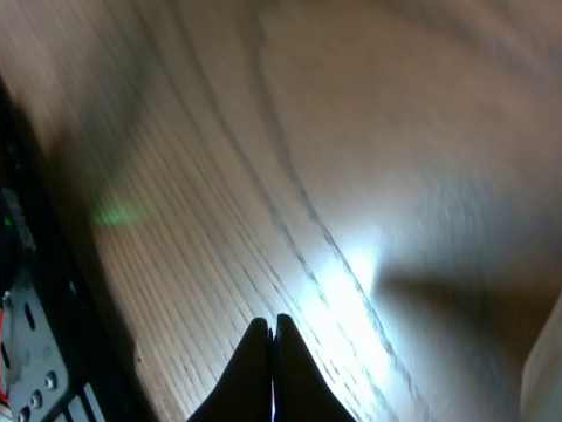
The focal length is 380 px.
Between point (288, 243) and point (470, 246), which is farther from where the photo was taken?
point (288, 243)

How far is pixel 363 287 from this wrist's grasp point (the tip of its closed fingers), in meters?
0.043

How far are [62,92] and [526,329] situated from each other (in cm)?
25.2

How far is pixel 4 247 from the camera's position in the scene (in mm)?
194

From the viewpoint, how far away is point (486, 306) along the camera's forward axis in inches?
4.12

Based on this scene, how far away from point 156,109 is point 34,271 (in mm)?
107

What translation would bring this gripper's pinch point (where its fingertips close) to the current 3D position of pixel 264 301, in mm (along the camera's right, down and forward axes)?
(-2, 0, 50)

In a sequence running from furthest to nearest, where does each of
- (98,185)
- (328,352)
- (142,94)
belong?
(98,185) → (142,94) → (328,352)

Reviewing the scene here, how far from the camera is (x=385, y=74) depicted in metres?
0.118

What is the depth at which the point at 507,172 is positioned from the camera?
10.1cm

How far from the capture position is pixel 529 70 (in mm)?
98

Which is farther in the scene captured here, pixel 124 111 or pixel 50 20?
pixel 50 20

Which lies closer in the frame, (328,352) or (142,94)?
(328,352)

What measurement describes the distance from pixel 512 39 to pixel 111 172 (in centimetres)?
17.9

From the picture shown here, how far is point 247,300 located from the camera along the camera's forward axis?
14.9cm

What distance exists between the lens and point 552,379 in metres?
0.076

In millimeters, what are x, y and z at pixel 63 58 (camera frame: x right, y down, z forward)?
(-131, -92, 221)

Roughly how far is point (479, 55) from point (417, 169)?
3.4cm

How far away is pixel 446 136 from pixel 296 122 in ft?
0.164

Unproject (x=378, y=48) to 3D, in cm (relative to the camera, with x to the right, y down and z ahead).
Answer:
(3.0, -5.1, 11.9)

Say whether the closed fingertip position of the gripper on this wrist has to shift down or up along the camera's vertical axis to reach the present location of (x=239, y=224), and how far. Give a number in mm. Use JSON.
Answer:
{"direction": "up", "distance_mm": 29}

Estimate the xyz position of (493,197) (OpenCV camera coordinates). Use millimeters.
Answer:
(57, -4, 103)

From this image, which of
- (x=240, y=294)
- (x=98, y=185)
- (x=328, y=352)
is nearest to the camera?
(x=328, y=352)

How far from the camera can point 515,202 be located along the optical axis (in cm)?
10.1

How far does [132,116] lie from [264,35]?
0.271 ft

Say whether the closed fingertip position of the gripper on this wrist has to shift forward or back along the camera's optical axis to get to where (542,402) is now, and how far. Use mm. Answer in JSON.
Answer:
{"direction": "back", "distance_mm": 18}

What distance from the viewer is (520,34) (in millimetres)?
99
